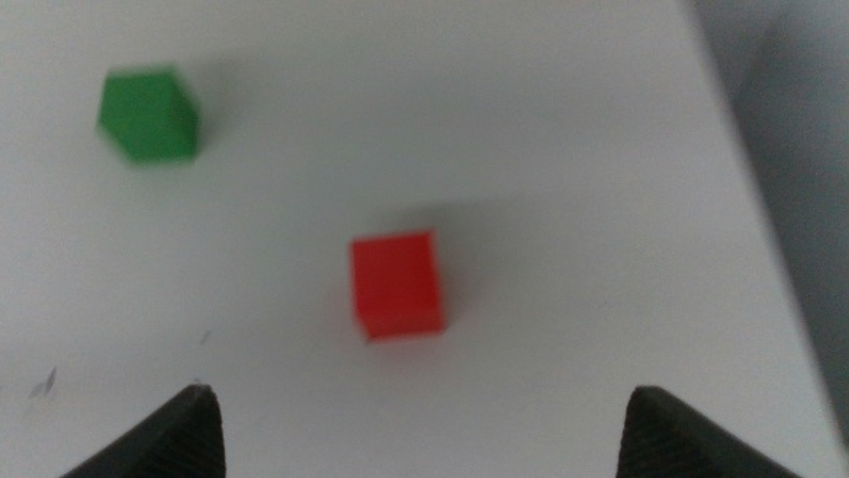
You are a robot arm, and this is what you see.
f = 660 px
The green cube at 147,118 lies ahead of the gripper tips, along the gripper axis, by 13.9 in.
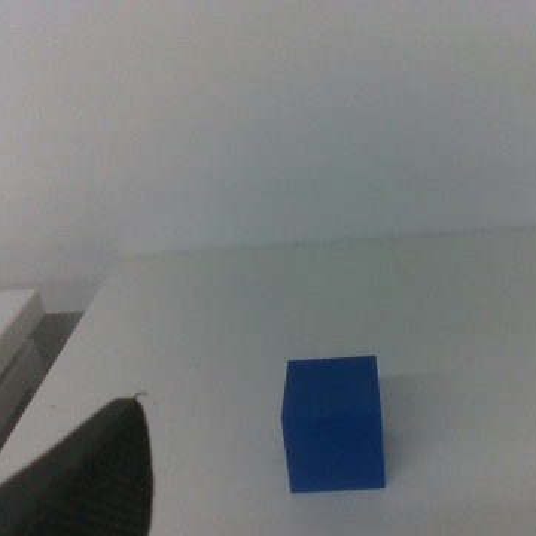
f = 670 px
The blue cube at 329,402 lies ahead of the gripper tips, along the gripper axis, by 7.8 in.
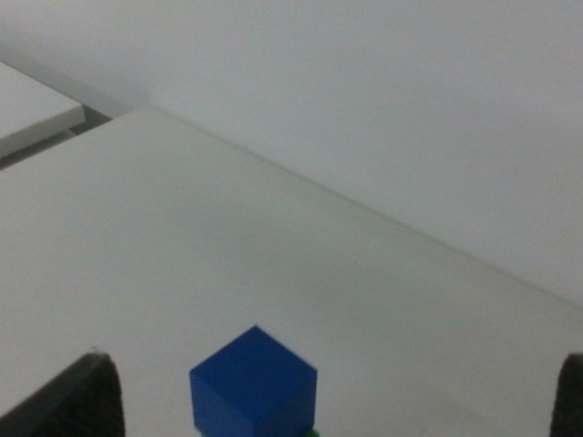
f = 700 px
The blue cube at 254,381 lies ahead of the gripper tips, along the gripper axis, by 8.5 in.
